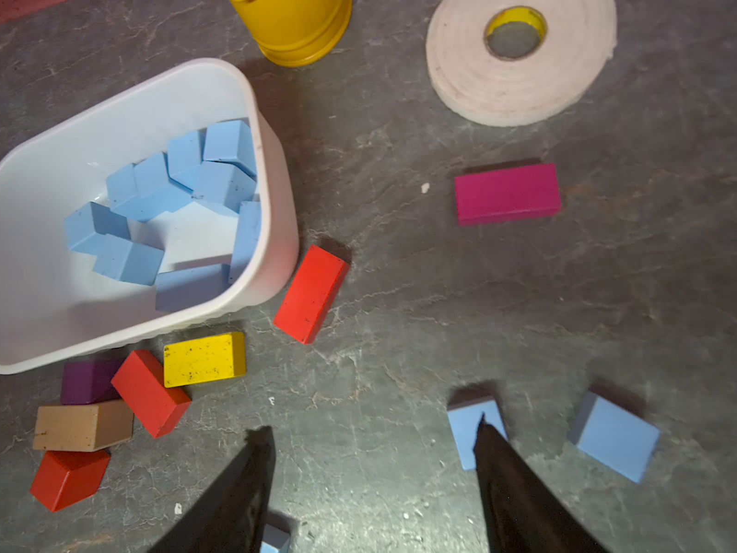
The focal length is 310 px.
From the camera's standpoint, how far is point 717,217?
177 millimetres

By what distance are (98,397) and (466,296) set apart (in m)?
0.280

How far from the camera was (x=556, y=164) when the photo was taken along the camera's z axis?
20.4 cm

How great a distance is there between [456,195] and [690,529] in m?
0.208

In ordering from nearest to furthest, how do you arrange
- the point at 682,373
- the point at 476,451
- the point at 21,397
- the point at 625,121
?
the point at 476,451, the point at 682,373, the point at 625,121, the point at 21,397

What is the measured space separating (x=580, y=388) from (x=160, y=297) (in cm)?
29.6

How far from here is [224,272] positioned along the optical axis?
0.235m

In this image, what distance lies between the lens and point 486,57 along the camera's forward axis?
0.216 meters

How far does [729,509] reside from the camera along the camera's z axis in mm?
157

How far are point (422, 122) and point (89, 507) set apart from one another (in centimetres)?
38.3

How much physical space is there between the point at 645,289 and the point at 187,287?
307 mm

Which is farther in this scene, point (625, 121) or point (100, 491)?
point (100, 491)

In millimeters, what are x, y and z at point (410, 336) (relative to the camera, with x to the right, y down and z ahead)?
(29, 38, 210)

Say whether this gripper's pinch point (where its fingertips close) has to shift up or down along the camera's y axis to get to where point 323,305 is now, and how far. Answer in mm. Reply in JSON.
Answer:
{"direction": "up", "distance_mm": 31}

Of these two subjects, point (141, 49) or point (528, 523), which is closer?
point (528, 523)

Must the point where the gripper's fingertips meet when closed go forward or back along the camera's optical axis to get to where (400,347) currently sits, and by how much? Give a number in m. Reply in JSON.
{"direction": "forward", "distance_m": 0.114}

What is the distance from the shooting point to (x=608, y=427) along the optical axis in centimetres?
16.3

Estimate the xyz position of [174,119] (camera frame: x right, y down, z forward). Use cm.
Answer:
(-15.1, -11.4, 24.1)

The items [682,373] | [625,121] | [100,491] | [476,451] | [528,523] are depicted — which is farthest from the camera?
[100,491]

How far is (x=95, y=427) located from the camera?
0.226 metres

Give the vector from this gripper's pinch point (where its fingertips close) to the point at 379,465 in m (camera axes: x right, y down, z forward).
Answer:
(0.006, 0.064, 0.106)

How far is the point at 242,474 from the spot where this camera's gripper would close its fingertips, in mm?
38

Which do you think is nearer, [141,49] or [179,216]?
[179,216]

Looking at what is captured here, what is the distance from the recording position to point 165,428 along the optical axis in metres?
0.233

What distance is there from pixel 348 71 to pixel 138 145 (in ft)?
0.596

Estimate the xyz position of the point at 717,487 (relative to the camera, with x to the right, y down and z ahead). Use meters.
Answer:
(0.180, 0.101, 0.160)

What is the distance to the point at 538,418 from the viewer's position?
18.4 cm
